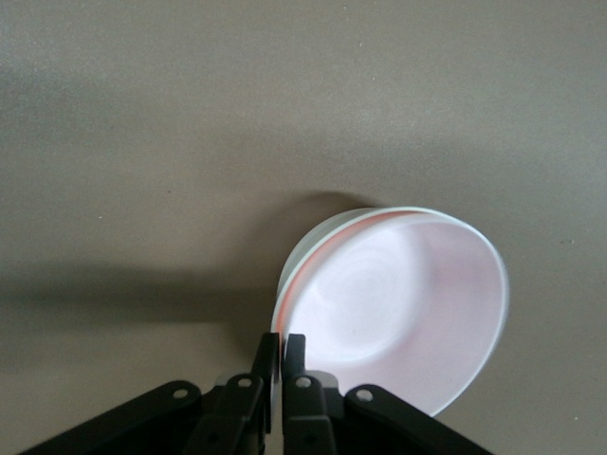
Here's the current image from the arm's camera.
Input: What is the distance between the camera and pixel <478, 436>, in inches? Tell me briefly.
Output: Roughly 10.7 inches from the viewpoint.
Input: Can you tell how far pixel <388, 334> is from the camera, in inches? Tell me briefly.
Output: 8.2 inches.
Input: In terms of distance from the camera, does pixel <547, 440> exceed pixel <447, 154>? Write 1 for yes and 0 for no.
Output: 1
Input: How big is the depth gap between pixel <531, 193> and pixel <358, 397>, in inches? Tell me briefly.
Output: 4.5 inches, approximately.
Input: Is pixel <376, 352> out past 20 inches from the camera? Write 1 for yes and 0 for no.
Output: 0
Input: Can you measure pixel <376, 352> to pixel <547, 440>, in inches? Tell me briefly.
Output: Around 7.9 inches, point to point.
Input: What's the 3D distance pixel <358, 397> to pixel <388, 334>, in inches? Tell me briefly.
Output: Around 4.1 inches, point to point.
